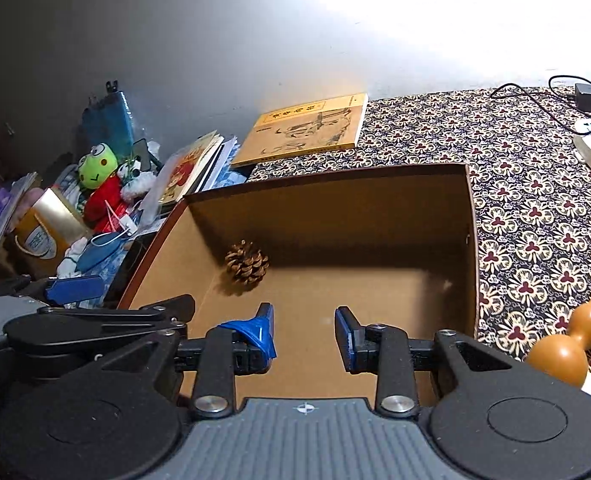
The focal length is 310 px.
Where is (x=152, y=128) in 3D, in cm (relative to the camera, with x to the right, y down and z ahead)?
(-39.4, -30.3, 77.7)

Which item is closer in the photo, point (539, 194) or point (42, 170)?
point (539, 194)

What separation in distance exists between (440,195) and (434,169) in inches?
1.04

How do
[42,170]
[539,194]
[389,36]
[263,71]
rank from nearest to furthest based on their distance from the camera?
[539,194]
[389,36]
[263,71]
[42,170]

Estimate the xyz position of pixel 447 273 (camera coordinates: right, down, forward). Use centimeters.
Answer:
(14.5, 3.2, 28.0)

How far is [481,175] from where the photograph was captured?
340 mm

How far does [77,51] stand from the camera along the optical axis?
620 millimetres

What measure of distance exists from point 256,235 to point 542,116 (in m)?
0.47

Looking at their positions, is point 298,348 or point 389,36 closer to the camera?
point 298,348

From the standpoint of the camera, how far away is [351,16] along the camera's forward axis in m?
0.45

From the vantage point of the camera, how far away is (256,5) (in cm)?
47.5

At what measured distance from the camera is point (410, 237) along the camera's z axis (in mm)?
305

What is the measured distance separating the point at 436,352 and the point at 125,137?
0.85 m

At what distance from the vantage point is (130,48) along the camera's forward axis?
1.961 feet

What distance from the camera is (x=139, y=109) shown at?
28.95 inches

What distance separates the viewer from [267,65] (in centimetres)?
57.3

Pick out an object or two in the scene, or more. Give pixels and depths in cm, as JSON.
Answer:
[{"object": "open cardboard box", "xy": [327, 177], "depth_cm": 28.3}, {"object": "brown pine cone", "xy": [246, 262], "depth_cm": 34.8}, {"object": "tan gourd", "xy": [570, 340], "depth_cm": 15.0}]

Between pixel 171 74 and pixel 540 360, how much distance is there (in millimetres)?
815
